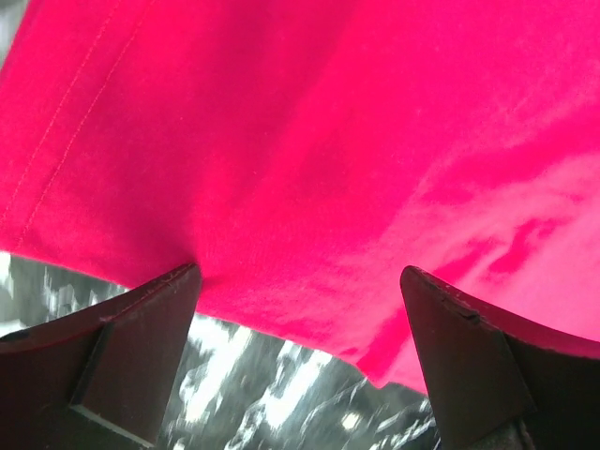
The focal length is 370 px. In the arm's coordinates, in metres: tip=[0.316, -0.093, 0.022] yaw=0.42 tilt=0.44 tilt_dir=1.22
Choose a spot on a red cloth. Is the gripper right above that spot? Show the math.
Red cloth: pixel (309, 147)
Going straight down, the gripper lands at: (292, 267)
Error right in the image ≈ 0.009 m
Error up in the image ≈ 0.049 m
Image right, in the arm's axes = (cos(yaw), sin(yaw)) = (cos(0.42), sin(0.42)) = (0.913, 0.408)
Image up, in the arm's axes = (-sin(yaw), cos(yaw)) = (-0.408, 0.913)
Move = error right × image right + error up × image up = 0.009 × (0.913, 0.408) + 0.049 × (-0.408, 0.913) = (-0.012, 0.048) m
New position = tip + move = (0.316, -0.093) + (-0.012, 0.048) = (0.304, -0.045) m
Length of the move = √((-0.012)² + 0.048²) = 0.049 m
Lined up (within 0.02 m)? 0.049 ≥ 0.02, so no
